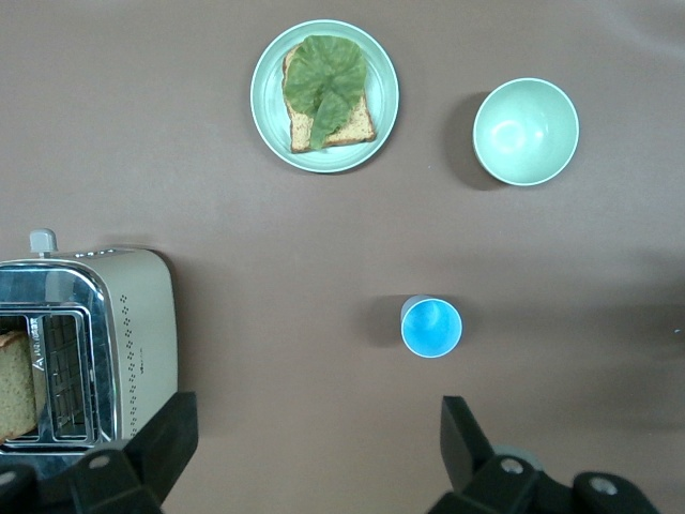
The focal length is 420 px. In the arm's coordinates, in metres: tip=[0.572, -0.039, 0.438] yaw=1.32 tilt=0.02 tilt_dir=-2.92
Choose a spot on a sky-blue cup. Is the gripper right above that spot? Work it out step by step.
Sky-blue cup: at (431, 323)
Going straight down, the gripper lands at: (342, 282)
Gap right in the image ≈ 0.128 m
Gap up in the image ≈ -0.059 m
Image right, in the arm's axes = (cos(yaw), sin(yaw)) = (cos(1.32), sin(1.32)) = (0.248, 0.969)
Image up, in the arm's axes = (-sin(yaw), cos(yaw)) = (-0.969, 0.248)
Move = gap right × image right + gap up × image up = 0.128 × (0.248, 0.969) + (-0.059) × (-0.969, 0.248) = (0.089, 0.109) m
Target = tip + move = (0.572, -0.039) + (0.089, 0.109) = (0.661, 0.070) m
Length of the move = √(0.089² + 0.109²) = 0.141 m
Lined up (within 0.02 m)? 0.141 ≥ 0.02, so no
